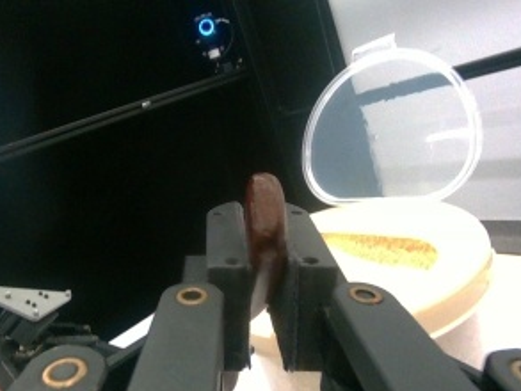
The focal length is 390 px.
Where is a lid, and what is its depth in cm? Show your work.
Position in the image: (393, 128)
Edge pixels: (387, 50), (394, 196)
Span in pixels = sqrt((394 - 387)**2 + (196 - 50)**2) = 146 px
Real span ~ 12.2 cm
Depth = focal length * real span / span in pixels = 390 * 12.2 / 146 = 32.6 cm
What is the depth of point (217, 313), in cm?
6.7
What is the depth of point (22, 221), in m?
1.13
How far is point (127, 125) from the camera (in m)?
1.29
